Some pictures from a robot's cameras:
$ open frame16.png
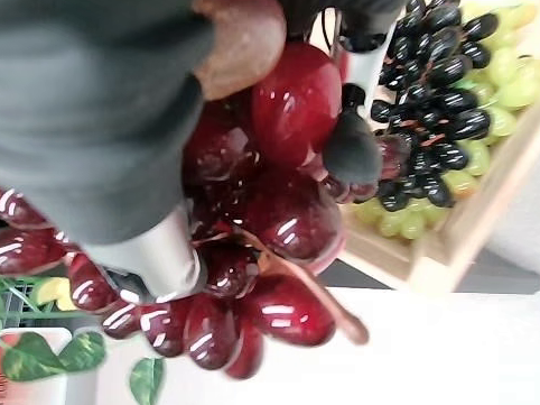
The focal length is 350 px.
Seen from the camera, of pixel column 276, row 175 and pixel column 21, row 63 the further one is pixel column 276, row 175.
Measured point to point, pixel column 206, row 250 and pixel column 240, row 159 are 0.030 metres apart.
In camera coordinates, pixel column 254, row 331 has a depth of 0.111 metres.
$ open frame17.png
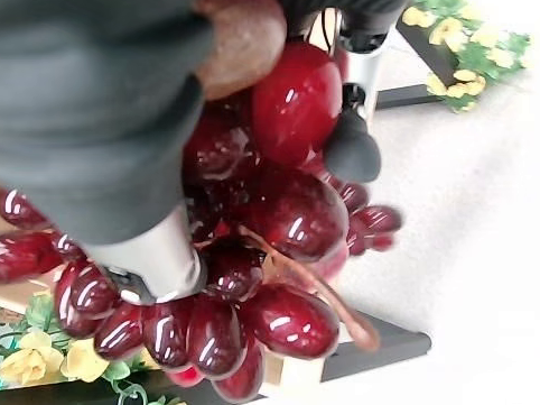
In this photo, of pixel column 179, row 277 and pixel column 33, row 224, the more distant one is pixel column 33, row 224.
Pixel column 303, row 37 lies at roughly 0.103 metres from the camera.
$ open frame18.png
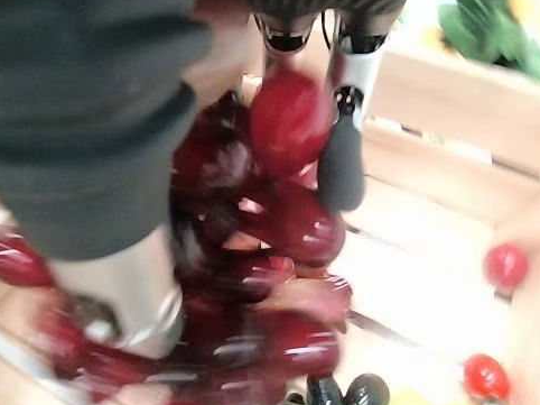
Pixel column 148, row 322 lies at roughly 0.080 metres from the camera.
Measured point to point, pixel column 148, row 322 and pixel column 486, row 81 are 0.287 metres apart.
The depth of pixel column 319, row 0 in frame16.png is 0.083 metres.
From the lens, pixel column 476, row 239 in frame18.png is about 0.352 metres away.
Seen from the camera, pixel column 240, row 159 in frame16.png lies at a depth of 0.097 metres.
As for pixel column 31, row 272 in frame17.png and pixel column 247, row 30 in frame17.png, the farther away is pixel column 31, row 272 in frame17.png.
